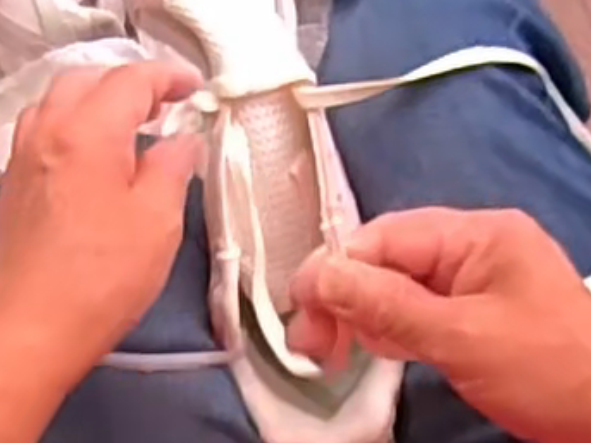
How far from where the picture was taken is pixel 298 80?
18.43 inches

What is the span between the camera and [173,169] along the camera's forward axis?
1.366 ft

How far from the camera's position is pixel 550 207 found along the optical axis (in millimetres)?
465

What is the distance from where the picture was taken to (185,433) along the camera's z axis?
45.8 centimetres

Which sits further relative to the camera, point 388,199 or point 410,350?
point 388,199

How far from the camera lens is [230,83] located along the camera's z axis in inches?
18.17

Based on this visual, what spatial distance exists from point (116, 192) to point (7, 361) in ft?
0.22

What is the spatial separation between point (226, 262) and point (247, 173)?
37mm

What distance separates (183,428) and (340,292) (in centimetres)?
11.9

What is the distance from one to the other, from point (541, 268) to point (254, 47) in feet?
0.55

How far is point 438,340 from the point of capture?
0.36 metres

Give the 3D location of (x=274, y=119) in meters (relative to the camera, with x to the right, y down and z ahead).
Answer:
(-0.008, -0.041, 0.467)

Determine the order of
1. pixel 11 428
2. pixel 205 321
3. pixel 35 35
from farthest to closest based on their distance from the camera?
1. pixel 35 35
2. pixel 205 321
3. pixel 11 428

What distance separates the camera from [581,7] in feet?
2.95

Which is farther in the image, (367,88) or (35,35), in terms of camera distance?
(35,35)

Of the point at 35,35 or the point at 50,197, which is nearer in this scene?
the point at 50,197

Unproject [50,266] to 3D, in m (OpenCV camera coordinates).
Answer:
(-0.077, 0.014, 0.364)

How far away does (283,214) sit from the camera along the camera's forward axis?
0.47m

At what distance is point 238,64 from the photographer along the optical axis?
0.46m

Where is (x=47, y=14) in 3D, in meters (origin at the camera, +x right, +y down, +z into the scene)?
(-0.161, -0.134, 0.744)

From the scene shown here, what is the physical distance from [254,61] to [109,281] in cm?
13.7

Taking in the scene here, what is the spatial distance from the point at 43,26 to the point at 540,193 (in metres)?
0.40

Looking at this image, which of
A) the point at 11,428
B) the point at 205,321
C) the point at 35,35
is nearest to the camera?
the point at 11,428
